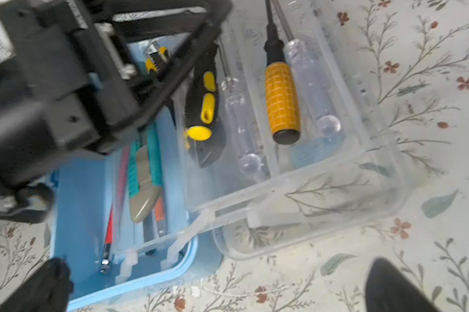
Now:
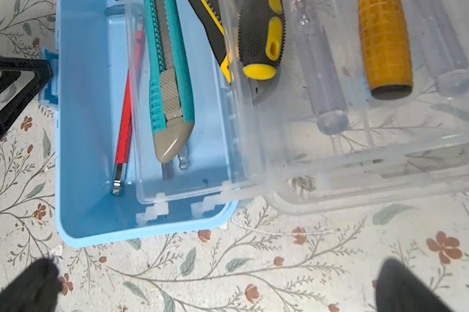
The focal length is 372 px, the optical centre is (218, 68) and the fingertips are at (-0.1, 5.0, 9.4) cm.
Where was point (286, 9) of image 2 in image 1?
[219, 88]
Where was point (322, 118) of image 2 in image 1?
[241, 161]
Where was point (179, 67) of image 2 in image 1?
[151, 144]
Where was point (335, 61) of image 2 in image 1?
[258, 124]
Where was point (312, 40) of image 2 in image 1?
[236, 107]
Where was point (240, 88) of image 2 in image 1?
[189, 152]
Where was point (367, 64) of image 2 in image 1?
[269, 119]
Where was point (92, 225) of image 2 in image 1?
[79, 294]
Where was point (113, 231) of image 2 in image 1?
[95, 291]
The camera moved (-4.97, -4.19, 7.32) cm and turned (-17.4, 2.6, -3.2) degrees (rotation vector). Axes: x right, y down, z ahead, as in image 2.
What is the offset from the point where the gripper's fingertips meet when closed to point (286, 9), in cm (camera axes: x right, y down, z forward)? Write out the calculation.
Same point in image 1: (219, 88)
Lens distortion: small
Corrected for the turn = (219, 88) rotated by (17.4, -2.6, 3.2) degrees = (204, -27)
Parallax in x = 204 - 286 = -82 px
Pixels from centre = 204 - 218 = -14 px
Depth = (focal length * move right - pixels from centre * move ahead) / parallax = (372 * (-4.97) - (-14) * 7.32) / (-82) = (-1848.84 - (-102.48)) / (-82) = -1746.36 / (-82) = 21.3 cm
Right of the camera ~ 3.9 cm
Down from the camera ~ -3.2 cm
Offset = (right, down, depth) - fingertips = (3.9, -3.2, 21.3) - (-0.1, 5.0, 9.4) = (4.0, -8.2, 11.9) cm
Between the fingers? no
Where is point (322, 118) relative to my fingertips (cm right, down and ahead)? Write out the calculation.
Same point in image 1: (241, 161)
Lens distortion: small
Corrected for the turn = (241, 161) rotated by (17.4, -2.6, 3.2) degrees = (222, 47)
Parallax in x = 222 - 322 = -100 px
Pixels from centre = 222 - 218 = 4 px
Depth = (focal length * move right - pixels from centre * move ahead) / parallax = (372 * (-4.97) - 4 * 7.32) / (-100) = (-1848.84 - 29.28) / (-100) = -1878.12 / (-100) = 18.8 cm
Right of the camera = (x - centre x) * depth / focal length = (322 - 218) * 18.8 / 372 = 5.3 cm
Down from the camera = (y - centre y) * depth / focal length = (118 - 68) * 18.8 / 372 = 2.5 cm
Offset = (right, down, depth) - fingertips = (5.3, 2.5, 18.8) - (-0.1, 5.0, 9.4) = (5.4, -2.5, 9.4) cm
Between the fingers? no
